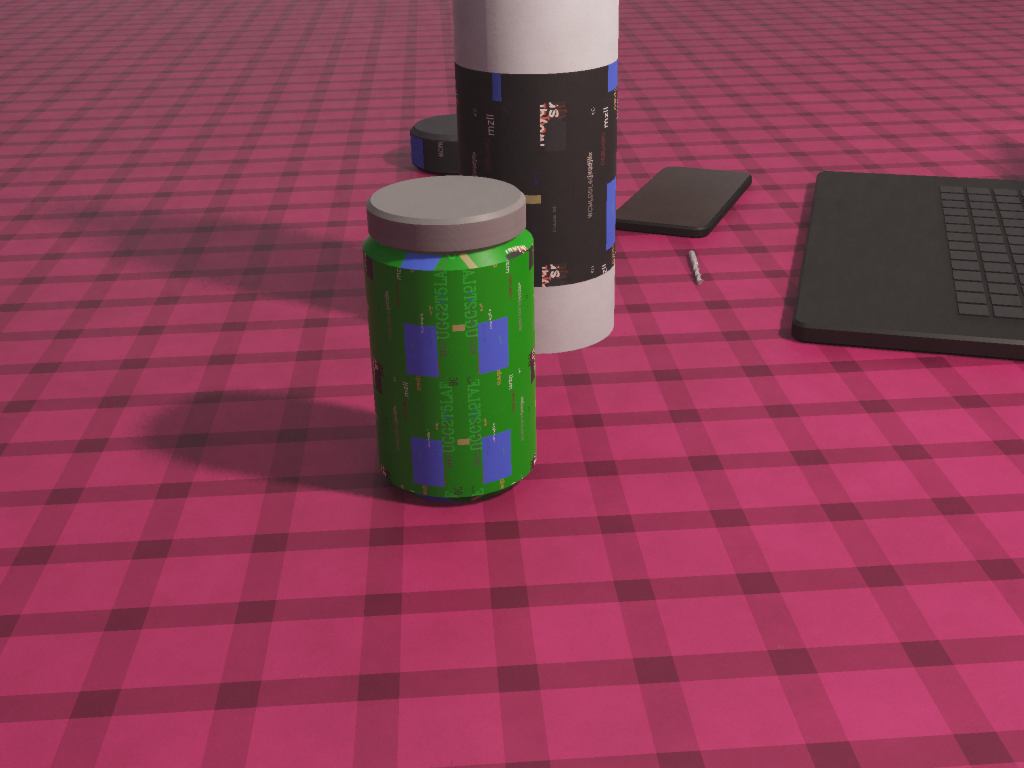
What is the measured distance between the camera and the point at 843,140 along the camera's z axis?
1.100 m

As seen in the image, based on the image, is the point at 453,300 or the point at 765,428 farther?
the point at 765,428

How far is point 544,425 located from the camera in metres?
0.604

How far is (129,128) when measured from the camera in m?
1.205

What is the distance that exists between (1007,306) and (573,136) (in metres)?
0.274

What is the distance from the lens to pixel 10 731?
409mm

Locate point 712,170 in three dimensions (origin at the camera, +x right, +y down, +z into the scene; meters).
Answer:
(0.163, -0.173, 0.989)

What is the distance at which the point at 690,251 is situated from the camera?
0.822 meters

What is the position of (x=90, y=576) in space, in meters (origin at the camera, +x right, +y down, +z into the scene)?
(-0.170, 0.078, 0.492)

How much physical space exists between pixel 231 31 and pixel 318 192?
0.863 m

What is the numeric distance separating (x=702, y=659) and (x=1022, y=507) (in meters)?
0.181

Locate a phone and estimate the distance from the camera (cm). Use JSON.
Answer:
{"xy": [682, 202], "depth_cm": 91.0}

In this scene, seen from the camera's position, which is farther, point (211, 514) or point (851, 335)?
point (851, 335)

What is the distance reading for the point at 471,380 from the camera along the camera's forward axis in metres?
0.508

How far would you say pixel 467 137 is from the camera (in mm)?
653

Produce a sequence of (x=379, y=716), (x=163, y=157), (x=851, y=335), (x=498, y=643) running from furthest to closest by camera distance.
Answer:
(x=163, y=157), (x=851, y=335), (x=498, y=643), (x=379, y=716)

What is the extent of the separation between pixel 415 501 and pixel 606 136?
23.4 centimetres

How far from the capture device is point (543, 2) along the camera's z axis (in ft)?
1.976
